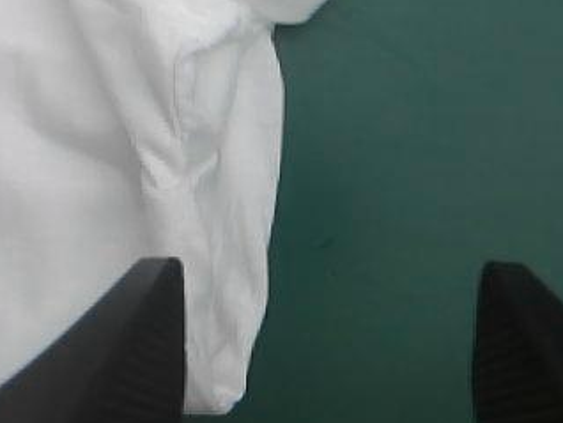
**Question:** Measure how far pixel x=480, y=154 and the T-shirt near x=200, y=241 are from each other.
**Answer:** 3.9 in

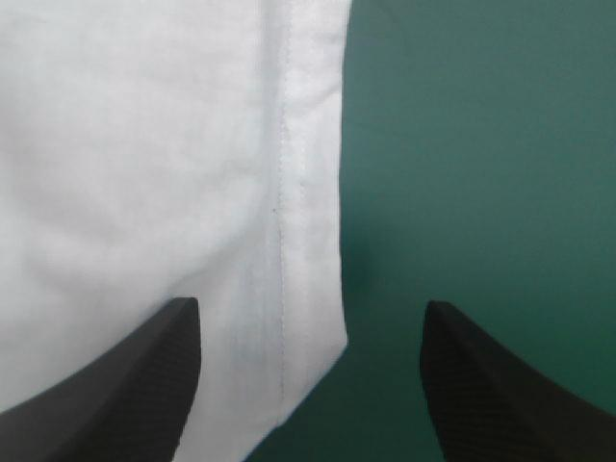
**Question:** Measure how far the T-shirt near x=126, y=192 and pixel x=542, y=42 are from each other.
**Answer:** 5.2 in

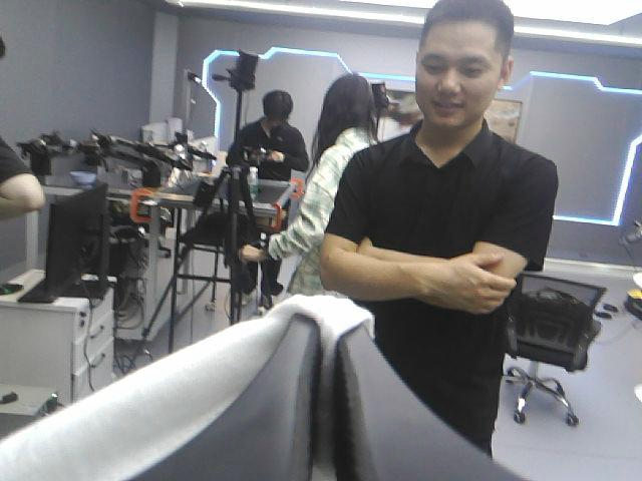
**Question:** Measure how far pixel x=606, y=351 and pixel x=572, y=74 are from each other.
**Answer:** 93.8 in

